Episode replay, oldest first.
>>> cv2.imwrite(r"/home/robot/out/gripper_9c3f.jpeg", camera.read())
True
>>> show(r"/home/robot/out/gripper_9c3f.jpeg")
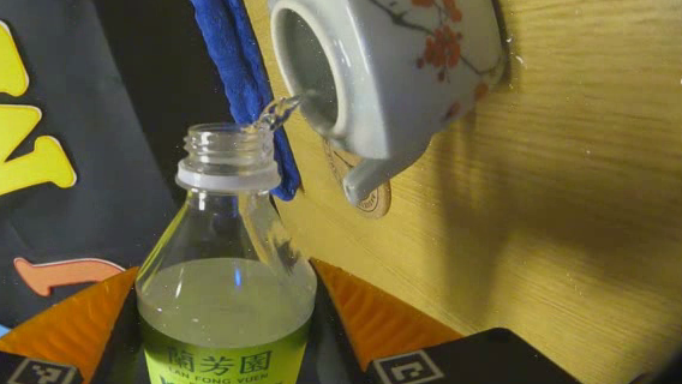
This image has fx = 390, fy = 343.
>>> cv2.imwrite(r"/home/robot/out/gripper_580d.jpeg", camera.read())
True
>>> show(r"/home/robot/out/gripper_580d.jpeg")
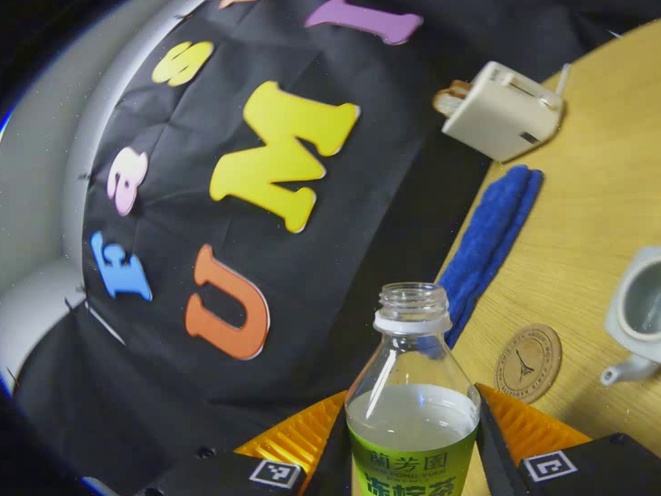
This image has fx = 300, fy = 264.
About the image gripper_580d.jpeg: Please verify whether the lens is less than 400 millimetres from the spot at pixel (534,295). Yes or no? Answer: yes
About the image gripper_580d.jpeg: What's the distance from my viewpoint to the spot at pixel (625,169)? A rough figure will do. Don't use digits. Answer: one hundred forty-nine millimetres
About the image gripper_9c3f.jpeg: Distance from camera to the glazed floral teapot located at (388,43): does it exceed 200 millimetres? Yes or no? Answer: no
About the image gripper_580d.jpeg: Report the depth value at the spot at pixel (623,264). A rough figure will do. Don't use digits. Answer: one hundred twenty-seven millimetres
